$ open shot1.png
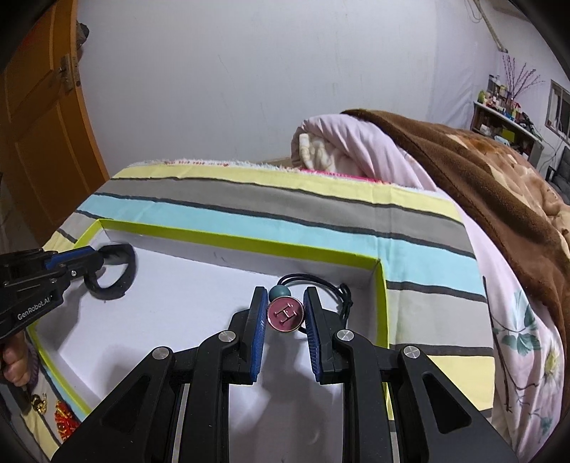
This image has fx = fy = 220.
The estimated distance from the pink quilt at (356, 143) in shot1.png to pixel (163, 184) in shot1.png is 362 mm.
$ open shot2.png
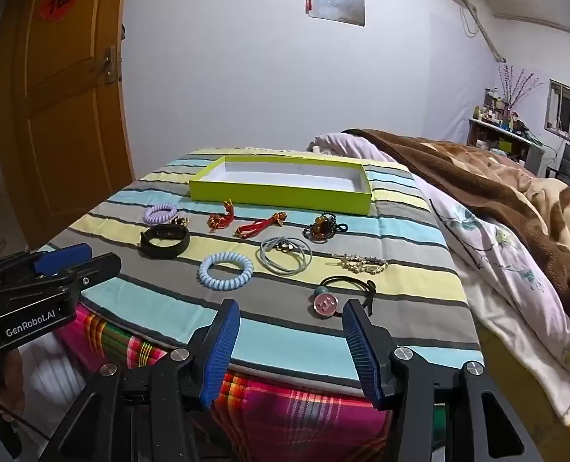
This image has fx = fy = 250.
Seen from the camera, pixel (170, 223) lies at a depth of 319 mm.
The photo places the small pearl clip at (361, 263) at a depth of 259 mm.
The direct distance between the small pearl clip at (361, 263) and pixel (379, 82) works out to 1678 mm.
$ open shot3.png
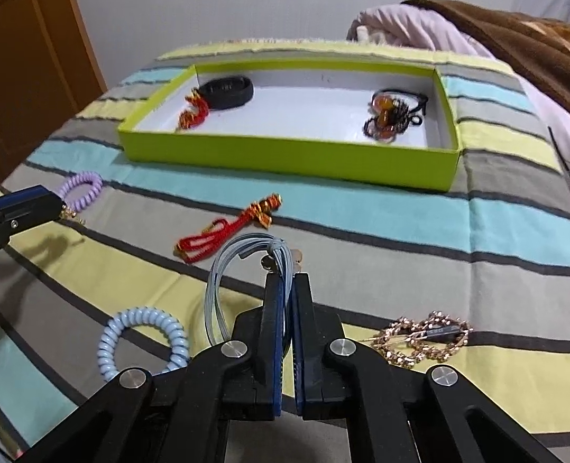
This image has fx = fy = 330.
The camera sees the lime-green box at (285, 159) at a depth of 223 mm.
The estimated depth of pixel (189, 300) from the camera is 176 mm.
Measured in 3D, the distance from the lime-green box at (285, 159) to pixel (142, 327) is 144 mm.
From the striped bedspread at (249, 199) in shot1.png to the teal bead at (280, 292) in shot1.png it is 135 mm.
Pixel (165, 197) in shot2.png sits 402 mm from the camera.
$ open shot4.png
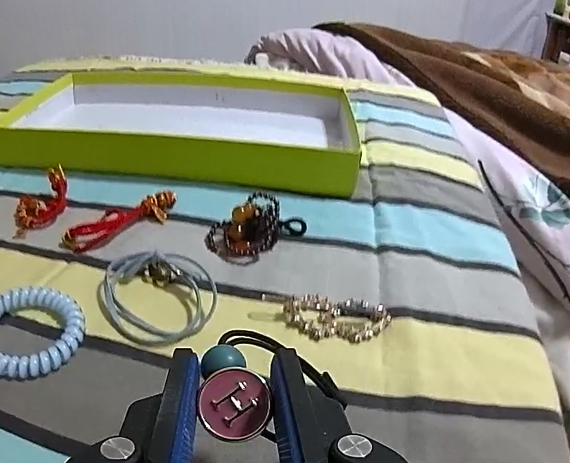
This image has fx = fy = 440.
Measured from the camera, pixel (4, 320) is 175 mm away.
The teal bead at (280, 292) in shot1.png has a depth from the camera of 123 mm.
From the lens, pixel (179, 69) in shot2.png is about 1127 mm away.
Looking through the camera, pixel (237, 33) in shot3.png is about 1166 mm away.
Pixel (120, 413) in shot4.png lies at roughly 149 mm from the camera.
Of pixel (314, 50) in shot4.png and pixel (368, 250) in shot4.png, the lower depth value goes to pixel (368, 250) in shot4.png.
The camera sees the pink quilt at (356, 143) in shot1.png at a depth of 396 mm.
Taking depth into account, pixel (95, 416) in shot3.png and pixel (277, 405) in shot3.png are 42 mm apart.
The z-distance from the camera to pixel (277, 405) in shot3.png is 69 mm.
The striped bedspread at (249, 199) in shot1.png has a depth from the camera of 232 mm.
